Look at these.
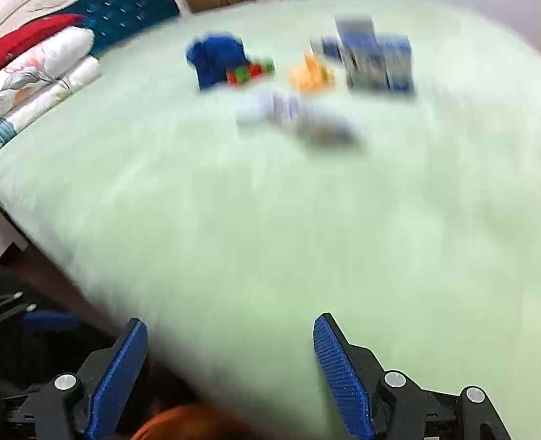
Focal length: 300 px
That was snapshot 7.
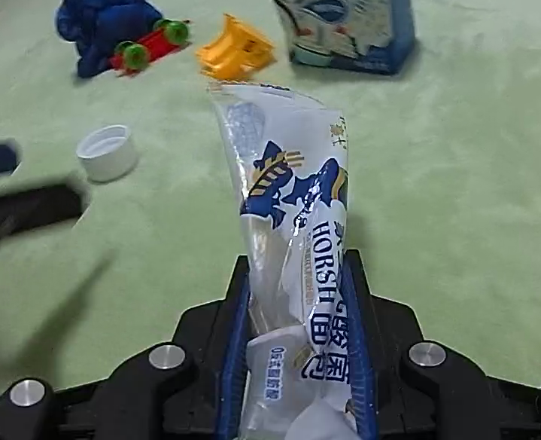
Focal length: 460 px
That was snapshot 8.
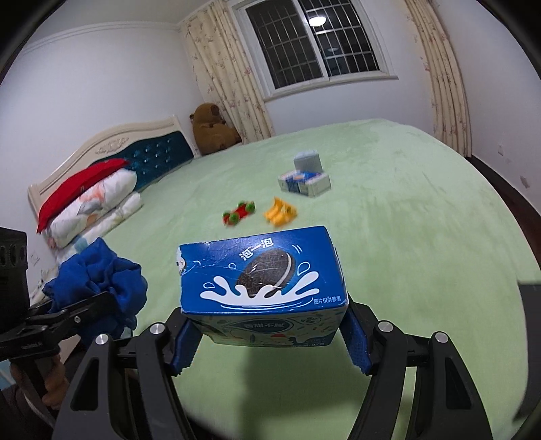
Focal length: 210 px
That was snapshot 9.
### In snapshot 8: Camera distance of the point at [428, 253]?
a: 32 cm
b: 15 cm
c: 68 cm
b

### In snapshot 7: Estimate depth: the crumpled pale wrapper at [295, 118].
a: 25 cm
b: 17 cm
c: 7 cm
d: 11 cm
a

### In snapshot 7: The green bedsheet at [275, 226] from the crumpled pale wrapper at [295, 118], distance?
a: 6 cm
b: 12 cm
b

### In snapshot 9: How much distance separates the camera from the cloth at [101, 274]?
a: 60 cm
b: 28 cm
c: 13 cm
c

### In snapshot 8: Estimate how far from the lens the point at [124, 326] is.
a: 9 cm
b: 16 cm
b

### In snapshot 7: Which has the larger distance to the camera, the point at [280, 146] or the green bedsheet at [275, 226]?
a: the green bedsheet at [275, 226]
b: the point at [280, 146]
b

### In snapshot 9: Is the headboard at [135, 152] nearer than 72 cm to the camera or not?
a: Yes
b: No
b

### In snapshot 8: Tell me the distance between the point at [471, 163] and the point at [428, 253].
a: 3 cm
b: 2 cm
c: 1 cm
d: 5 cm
d

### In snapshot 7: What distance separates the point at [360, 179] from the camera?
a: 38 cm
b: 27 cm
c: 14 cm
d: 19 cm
d

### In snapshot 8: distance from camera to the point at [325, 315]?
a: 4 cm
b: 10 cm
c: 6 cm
b

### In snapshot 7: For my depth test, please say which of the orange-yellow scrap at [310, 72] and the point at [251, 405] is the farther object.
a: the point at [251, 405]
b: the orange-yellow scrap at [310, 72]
b

